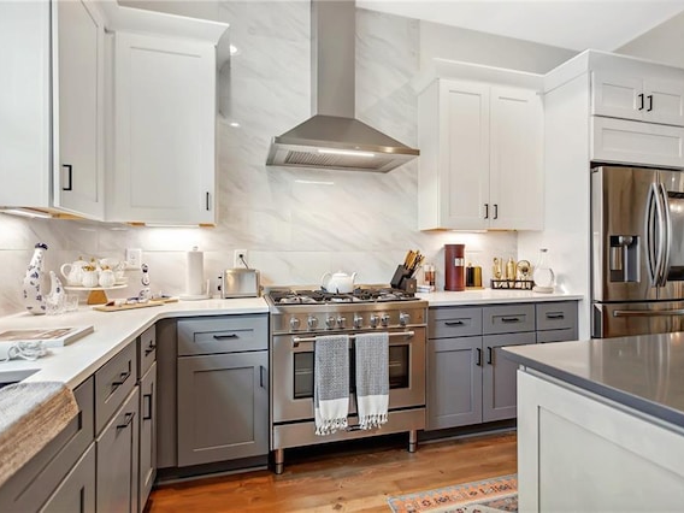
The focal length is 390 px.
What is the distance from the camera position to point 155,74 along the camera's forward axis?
7.36ft

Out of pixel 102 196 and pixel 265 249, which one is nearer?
pixel 102 196

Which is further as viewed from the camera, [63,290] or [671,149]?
[671,149]

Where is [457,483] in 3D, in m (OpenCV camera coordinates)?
(0.61, 1.21, 2.07)

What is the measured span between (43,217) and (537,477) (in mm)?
2396

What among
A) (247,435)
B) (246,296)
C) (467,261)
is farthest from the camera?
(467,261)

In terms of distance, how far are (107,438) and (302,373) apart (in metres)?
1.08

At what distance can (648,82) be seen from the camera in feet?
9.30

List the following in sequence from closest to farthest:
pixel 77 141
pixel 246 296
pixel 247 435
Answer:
pixel 77 141, pixel 247 435, pixel 246 296

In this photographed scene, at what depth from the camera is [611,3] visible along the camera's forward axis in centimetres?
299

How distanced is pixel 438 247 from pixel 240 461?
210 cm

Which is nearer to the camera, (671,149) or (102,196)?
(102,196)

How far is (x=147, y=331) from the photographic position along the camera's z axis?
5.90 feet

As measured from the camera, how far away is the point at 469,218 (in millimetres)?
2907

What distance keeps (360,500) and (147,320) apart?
1.34 metres

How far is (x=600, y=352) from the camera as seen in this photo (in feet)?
3.65

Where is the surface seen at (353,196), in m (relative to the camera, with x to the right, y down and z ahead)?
(0.09, -0.46, 2.99)

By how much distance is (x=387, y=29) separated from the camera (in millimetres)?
3071

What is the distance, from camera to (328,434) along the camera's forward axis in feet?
7.17

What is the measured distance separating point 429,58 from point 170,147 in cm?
218

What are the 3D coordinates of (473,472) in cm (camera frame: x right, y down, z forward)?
(74, 121, 217)

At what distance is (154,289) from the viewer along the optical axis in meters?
2.57

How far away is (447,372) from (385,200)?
1.36 m
